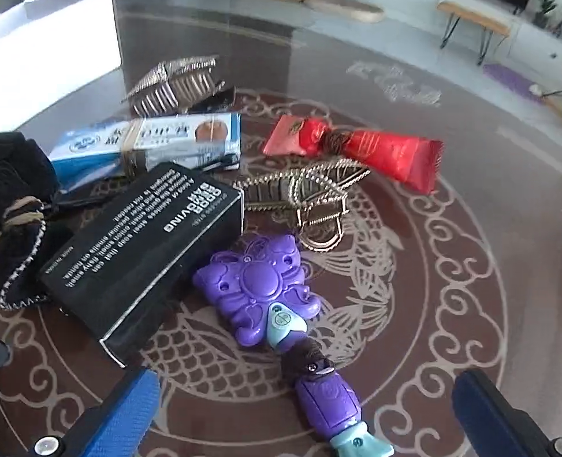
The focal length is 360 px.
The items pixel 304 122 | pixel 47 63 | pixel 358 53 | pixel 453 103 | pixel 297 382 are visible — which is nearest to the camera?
pixel 297 382

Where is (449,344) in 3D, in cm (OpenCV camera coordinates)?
(9.0, 6.1, 16.7)

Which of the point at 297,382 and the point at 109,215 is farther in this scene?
the point at 109,215

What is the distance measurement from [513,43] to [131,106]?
2.601 metres

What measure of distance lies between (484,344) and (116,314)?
7.37 inches

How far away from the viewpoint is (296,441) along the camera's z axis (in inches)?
5.29

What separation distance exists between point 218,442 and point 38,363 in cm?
10.7

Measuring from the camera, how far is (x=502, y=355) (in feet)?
0.532

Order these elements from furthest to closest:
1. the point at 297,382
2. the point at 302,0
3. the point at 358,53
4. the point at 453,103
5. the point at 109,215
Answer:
the point at 302,0 → the point at 358,53 → the point at 453,103 → the point at 109,215 → the point at 297,382

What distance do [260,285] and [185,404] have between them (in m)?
0.067

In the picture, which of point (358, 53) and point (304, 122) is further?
point (358, 53)

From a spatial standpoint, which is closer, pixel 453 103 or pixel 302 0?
pixel 453 103

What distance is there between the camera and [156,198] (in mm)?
175

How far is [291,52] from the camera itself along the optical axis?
1.314ft

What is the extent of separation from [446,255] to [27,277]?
0.242 meters

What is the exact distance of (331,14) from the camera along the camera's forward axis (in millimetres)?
2229

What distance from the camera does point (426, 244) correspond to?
0.211 meters

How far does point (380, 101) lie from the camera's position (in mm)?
330

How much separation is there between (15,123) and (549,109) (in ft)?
7.739

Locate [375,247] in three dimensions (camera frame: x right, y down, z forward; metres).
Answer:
(0.056, 0.011, 0.207)

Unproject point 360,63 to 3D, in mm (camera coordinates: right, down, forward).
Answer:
(92, -203, 392)

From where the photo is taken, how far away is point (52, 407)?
5.24 inches

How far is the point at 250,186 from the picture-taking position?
20.8 cm
